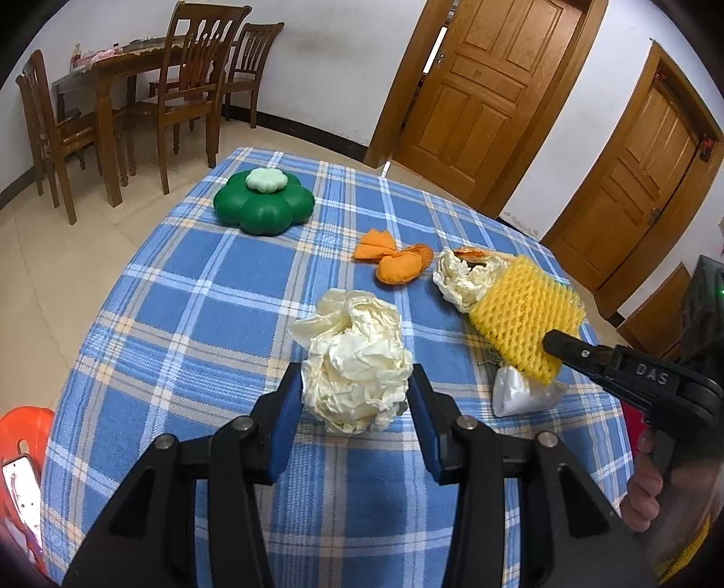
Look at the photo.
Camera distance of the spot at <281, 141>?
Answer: About 1.729 meters.
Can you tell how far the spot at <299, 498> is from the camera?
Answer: Somewhere near 0.115 meters.
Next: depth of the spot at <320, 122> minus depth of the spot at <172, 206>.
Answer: About 0.687 meters further away.
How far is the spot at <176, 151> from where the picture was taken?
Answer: It's about 1.299 meters away.
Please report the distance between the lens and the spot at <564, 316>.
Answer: Close to 0.171 meters.
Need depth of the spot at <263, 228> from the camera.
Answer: Roughly 0.221 meters from the viewpoint.
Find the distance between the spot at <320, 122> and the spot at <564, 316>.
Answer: It's about 2.054 meters.
